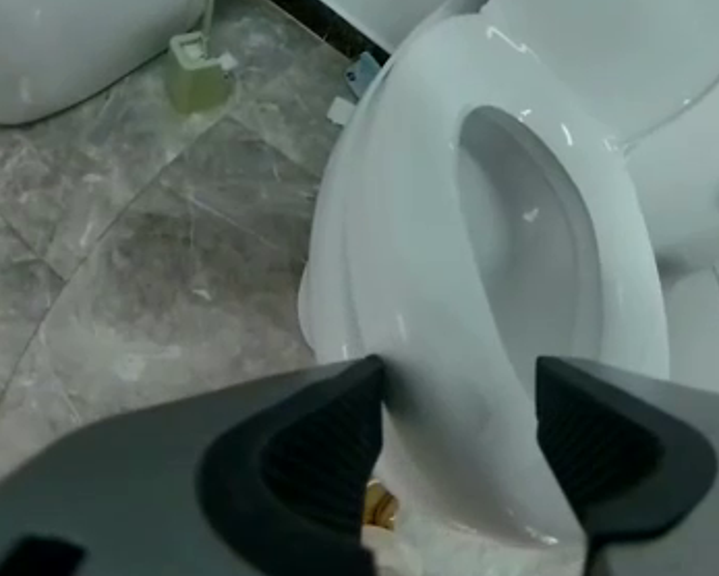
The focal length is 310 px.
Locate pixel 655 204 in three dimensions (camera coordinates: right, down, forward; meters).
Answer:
(0.901, -0.219, 0.657)

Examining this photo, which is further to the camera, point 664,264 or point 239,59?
point 664,264

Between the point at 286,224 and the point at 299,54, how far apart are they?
1.518ft

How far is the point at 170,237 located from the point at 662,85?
2.535 ft

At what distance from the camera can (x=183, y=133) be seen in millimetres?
519

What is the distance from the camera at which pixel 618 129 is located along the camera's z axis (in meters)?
0.307

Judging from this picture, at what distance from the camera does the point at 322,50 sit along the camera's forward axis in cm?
69.6

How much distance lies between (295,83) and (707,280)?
1285 mm

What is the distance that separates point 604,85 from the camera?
275 mm

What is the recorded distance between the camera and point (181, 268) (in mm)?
485

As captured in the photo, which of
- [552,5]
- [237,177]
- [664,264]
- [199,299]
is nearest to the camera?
[552,5]

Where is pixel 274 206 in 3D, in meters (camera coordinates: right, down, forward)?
(-0.156, -0.141, 0.566)

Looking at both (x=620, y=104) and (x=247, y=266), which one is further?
(x=247, y=266)

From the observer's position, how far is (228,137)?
1.820 ft

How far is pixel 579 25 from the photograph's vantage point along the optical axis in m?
0.234

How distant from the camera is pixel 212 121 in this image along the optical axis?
546 mm

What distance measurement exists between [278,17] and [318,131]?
1.292ft

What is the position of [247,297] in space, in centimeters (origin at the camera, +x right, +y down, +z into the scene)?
(-17.6, 1.8, 51.6)

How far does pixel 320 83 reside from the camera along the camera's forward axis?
670mm

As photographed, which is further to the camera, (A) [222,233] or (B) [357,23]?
(B) [357,23]

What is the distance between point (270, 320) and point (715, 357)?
1083 millimetres

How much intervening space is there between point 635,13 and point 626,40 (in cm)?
3.9

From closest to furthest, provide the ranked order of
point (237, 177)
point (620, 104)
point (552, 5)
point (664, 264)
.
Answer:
1. point (552, 5)
2. point (620, 104)
3. point (237, 177)
4. point (664, 264)
